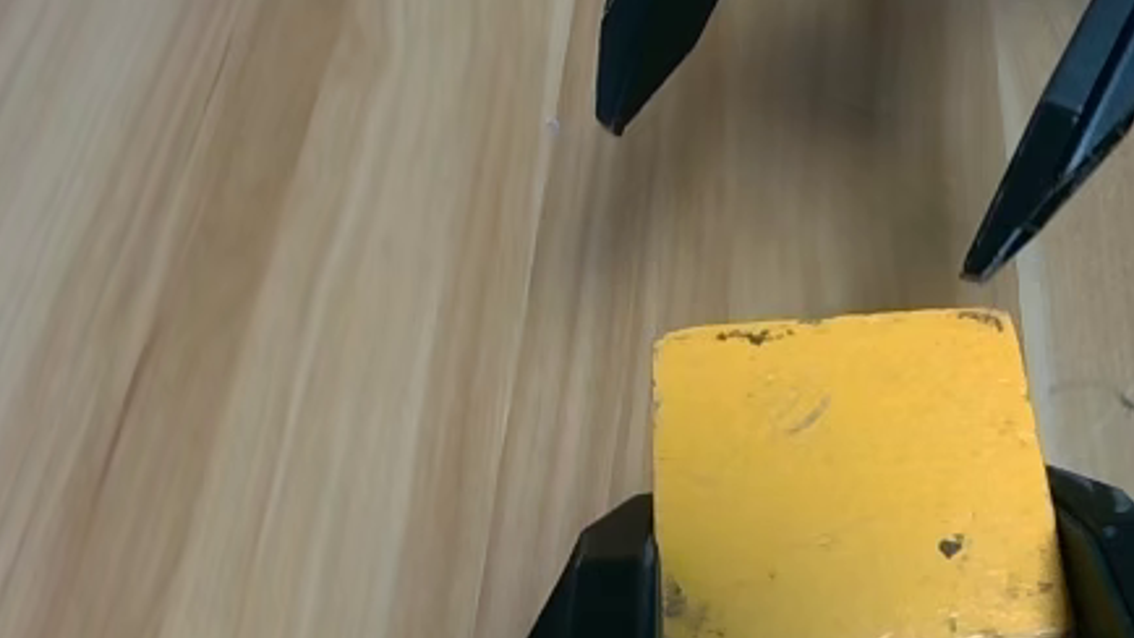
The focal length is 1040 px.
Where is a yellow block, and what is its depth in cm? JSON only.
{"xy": [853, 511], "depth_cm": 10.8}
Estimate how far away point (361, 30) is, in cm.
33.9
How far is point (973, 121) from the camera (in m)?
0.312
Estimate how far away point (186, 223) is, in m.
0.311
